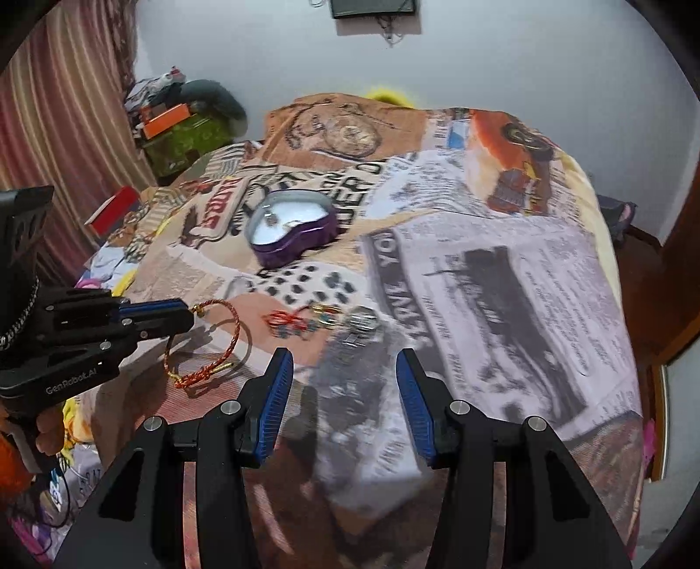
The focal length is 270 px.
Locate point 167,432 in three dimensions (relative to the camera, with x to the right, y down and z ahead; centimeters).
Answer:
(-5.3, 4.4, 6.1)

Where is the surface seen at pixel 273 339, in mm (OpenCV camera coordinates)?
(-45, 34, 176)

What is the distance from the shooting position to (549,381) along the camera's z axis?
0.136m

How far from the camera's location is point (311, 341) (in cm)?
17.3

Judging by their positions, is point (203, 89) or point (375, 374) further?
point (203, 89)

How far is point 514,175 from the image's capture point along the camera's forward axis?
0.414 m

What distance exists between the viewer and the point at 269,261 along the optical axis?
10.85 inches

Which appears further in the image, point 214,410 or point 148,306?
point 148,306

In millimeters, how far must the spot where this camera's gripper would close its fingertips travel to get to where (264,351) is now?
64

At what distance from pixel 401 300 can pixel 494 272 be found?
0.324 feet

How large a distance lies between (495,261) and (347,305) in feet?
0.476

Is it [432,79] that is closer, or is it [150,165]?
[432,79]

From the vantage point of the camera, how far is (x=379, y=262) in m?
0.215

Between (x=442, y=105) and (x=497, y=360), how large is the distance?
1398mm

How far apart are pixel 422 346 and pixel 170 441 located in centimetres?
14.5

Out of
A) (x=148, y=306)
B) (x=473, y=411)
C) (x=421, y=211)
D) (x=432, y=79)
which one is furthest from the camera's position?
(x=432, y=79)

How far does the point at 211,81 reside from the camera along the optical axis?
3.671 feet

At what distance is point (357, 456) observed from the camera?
108 mm

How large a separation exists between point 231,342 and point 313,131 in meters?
0.539

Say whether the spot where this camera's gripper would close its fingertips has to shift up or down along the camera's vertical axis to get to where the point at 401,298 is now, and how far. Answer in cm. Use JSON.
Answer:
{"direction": "up", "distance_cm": 3.0}

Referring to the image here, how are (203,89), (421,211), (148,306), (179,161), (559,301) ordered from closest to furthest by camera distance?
1. (148,306)
2. (559,301)
3. (421,211)
4. (203,89)
5. (179,161)

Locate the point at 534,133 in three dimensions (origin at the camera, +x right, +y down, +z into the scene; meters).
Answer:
(0.488, -0.392, 0.464)

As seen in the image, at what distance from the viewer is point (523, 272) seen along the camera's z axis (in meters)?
0.218

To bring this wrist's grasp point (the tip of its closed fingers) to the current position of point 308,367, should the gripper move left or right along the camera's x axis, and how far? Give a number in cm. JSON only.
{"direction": "left", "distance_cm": 2.1}

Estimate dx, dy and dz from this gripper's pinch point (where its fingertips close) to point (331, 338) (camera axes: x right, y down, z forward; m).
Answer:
(-0.007, -0.005, 0.045)

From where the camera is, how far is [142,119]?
3.534 ft

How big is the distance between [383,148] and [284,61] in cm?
116.3
